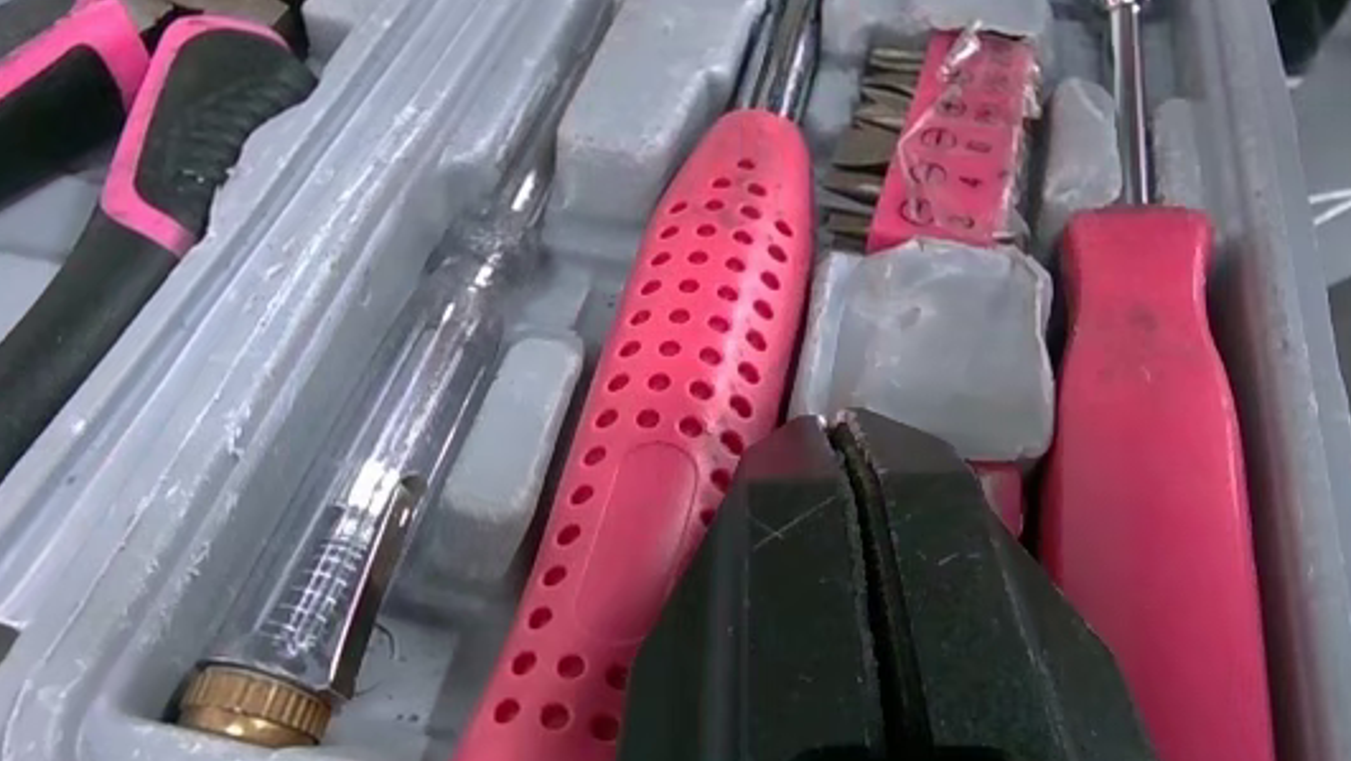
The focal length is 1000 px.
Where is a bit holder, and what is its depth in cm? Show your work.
Pixel: (957, 146)
Edges: (843, 139), (1029, 139)
Size in pixels = 1029 - 843 = 186 px
Physical size ≈ 2.6 cm
Distance = focal length · physical size / size in pixels = 1000 · 2.6 / 186 = 14.0 cm
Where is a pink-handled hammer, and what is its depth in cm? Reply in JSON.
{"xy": [665, 449], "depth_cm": 10.5}
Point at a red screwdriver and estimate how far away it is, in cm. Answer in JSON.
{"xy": [1156, 477], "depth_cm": 10.4}
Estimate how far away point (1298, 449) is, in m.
0.11
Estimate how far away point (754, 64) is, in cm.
15.1
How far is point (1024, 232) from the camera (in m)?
0.13
